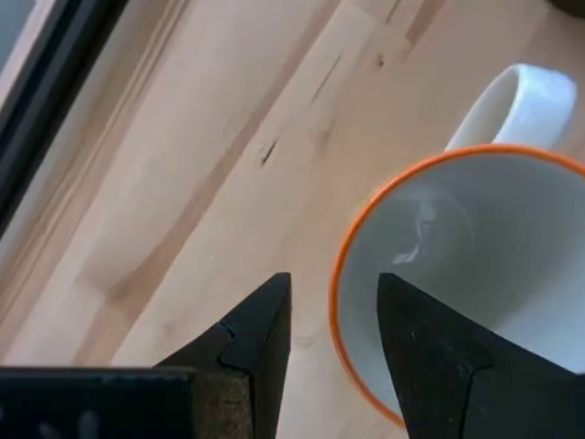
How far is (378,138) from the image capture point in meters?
0.201

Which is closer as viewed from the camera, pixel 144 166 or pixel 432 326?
pixel 432 326

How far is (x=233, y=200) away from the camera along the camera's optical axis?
0.215 metres

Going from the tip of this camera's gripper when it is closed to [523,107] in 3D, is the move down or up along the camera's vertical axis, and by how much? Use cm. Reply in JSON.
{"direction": "up", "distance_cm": 5.1}

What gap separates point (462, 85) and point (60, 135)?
0.714 feet

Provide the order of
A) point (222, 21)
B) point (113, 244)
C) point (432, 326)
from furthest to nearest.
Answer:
point (113, 244) → point (222, 21) → point (432, 326)

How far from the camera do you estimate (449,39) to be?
19.1 centimetres

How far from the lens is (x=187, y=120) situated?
8.40 inches

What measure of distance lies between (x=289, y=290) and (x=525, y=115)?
0.271 feet

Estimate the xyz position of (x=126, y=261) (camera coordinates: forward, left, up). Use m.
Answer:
(0.228, 0.095, -0.024)

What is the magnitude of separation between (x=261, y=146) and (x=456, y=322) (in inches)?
6.11

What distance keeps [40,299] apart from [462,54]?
0.271m

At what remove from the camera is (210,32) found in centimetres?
20.6

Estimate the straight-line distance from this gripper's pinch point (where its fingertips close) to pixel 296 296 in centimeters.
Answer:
11.1

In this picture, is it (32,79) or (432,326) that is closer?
(432,326)

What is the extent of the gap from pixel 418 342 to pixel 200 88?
0.587 ft

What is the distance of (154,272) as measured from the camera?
22.6 centimetres

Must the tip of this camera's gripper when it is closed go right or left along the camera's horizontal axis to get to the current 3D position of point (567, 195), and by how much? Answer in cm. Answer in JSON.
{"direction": "right", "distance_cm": 6.4}

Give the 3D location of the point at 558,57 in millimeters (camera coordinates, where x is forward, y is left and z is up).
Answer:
(186, -129, 78)

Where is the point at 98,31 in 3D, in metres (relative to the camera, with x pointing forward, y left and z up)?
(0.208, 0.101, 0.098)

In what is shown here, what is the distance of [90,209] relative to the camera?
227mm

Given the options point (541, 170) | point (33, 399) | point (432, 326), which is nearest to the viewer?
point (33, 399)

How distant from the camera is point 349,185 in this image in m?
0.206

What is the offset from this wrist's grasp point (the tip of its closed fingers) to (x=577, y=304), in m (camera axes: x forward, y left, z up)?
(0.007, -0.073, -0.006)

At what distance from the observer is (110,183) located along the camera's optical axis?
8.79 inches

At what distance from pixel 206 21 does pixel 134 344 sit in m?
0.185
